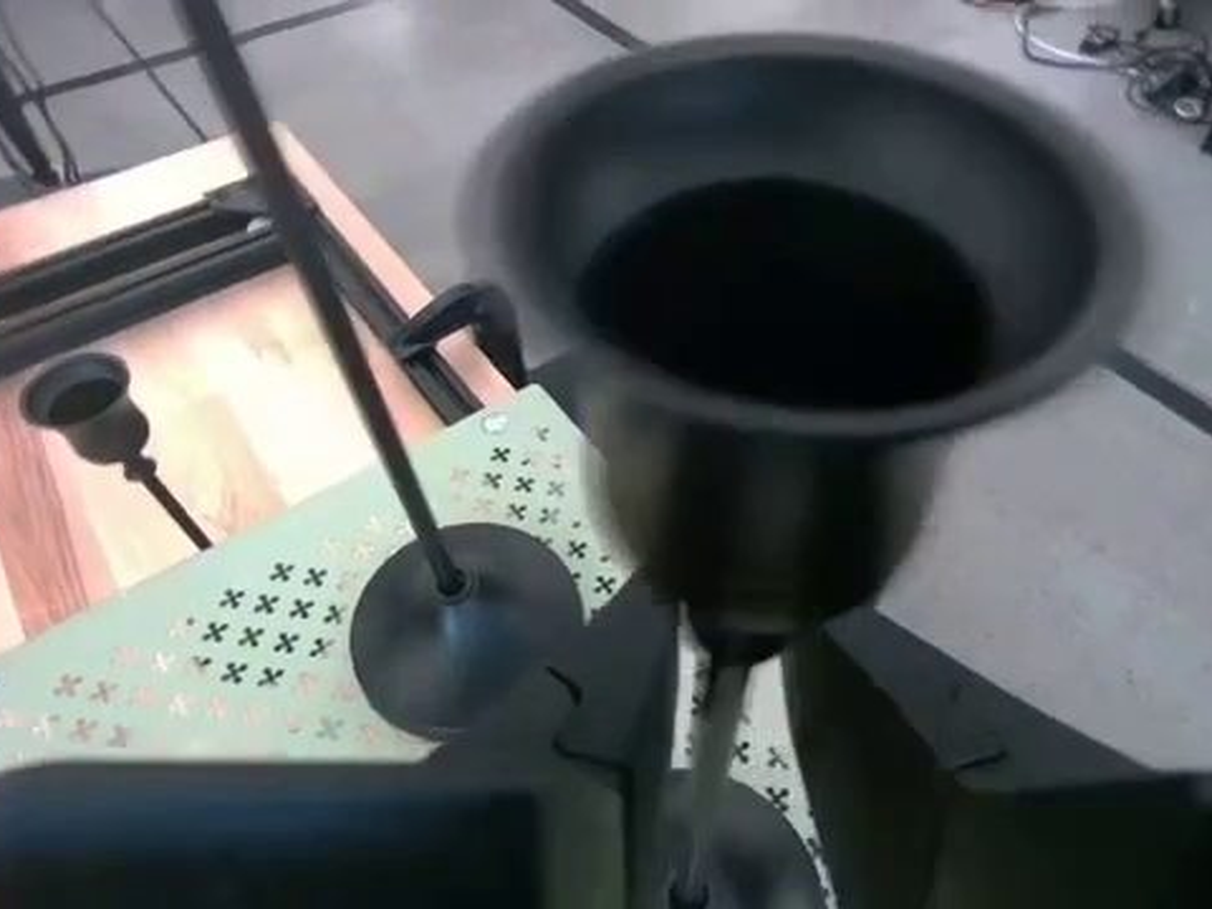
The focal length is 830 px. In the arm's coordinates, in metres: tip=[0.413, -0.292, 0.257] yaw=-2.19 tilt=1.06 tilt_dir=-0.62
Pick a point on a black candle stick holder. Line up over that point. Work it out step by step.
Black candle stick holder: pixel (77, 402)
Spot straight below the gripper: below the picture
Offset right in the picture ≈ -0.198 m
Offset up in the picture ≈ 0.128 m
Picture right, in the arm's axes = (cos(yaw), sin(yaw)) = (cos(-2.19), sin(-2.19)) = (-0.580, -0.814)
Picture up, in the arm's axes = (-sin(yaw), cos(yaw)) = (0.814, -0.580)
Move = offset right · picture right + offset up · picture up = -0.198 · (-0.580, -0.814) + 0.128 · (0.814, -0.580) = (0.219, 0.087) m
Target = tip + move = (0.413, -0.292) + (0.219, 0.087) = (0.632, -0.205) m
Length of the move = √(0.219² + 0.087²) = 0.236 m
Lined up before the move (within 0.02 m)? 0.236 ≥ 0.02, so no
